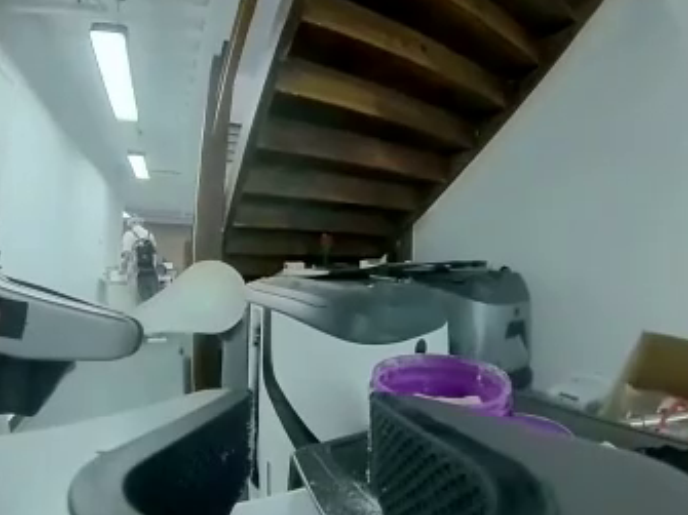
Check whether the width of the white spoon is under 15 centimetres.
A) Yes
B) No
A) Yes
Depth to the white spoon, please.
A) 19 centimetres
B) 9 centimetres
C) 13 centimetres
A) 19 centimetres
